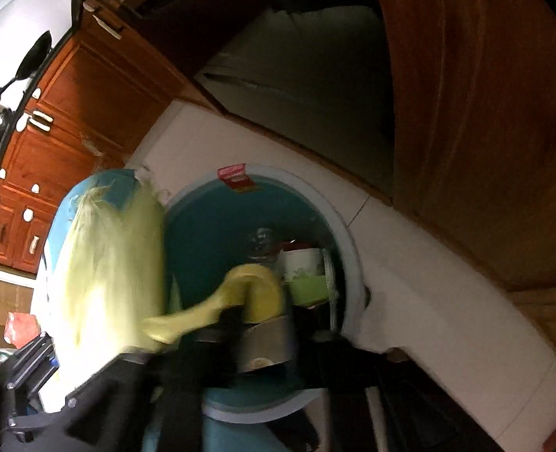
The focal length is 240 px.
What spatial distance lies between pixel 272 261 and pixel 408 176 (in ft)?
0.796

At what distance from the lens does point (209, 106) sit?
2.446 ft

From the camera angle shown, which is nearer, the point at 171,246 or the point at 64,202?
the point at 171,246

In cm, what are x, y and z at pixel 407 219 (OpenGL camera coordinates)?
(28.7, 1.5, -47.8)

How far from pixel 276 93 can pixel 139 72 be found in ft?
2.793

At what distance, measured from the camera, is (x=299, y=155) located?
64.5 cm

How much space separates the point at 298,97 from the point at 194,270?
0.994 ft

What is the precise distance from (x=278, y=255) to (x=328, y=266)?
0.239 feet

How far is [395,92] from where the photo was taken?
18.7cm

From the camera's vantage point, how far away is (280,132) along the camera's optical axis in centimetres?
58.4

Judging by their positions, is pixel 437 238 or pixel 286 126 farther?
pixel 286 126

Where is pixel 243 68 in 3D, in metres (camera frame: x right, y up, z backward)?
(-0.057, 0.274, -0.349)

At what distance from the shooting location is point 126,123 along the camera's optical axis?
2.953 ft

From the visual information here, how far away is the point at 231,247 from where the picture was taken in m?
0.346

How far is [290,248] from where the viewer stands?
337 mm

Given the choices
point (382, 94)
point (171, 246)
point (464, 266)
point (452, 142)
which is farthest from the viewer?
point (464, 266)

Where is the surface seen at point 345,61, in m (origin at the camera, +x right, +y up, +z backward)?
(0.071, 0.167, -0.196)

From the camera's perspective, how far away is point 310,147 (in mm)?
544

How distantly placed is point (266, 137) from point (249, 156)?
0.258 feet

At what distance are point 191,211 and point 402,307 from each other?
17.92 inches

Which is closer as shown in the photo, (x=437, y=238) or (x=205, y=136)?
(x=437, y=238)

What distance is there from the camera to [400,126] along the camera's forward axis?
0.232 meters

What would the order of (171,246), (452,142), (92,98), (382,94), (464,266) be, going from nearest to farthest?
(452,142) → (382,94) → (171,246) → (464,266) → (92,98)
